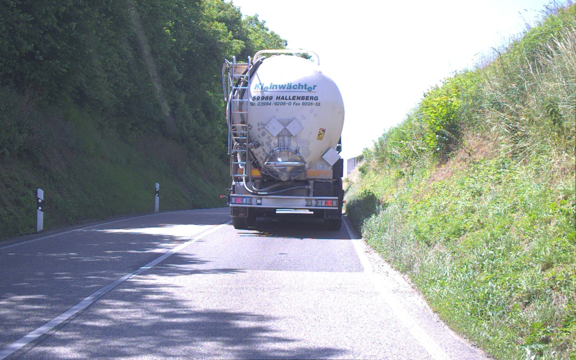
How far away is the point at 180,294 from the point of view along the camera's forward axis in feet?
37.2

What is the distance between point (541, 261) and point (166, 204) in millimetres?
27682

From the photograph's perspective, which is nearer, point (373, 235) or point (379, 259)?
point (379, 259)

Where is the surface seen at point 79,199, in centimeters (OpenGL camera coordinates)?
(-556, -62, -2773)

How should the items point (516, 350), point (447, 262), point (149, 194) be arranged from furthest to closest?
1. point (149, 194)
2. point (447, 262)
3. point (516, 350)

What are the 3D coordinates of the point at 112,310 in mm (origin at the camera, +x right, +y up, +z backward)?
(-1716, -1315, -10174)

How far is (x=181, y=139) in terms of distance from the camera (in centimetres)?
5652

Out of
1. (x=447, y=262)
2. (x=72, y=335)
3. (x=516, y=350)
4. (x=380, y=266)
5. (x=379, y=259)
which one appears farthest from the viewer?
(x=379, y=259)

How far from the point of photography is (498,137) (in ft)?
51.8

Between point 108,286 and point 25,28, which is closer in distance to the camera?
point 108,286

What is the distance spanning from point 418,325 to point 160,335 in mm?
2391

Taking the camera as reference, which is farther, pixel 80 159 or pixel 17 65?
pixel 80 159

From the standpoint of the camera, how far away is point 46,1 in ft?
92.4

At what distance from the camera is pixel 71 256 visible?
15.9m

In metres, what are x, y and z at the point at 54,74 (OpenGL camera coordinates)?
(-7.17, 3.12, -31.78)

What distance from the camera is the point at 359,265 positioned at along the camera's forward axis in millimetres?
15235

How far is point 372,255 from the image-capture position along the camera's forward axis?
17050mm

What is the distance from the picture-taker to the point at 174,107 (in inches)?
1949

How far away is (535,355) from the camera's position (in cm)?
743

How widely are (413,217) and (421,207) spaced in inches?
24.8

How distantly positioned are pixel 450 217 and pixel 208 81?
45.7 m

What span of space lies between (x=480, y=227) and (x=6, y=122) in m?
15.7

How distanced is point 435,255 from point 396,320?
2689mm
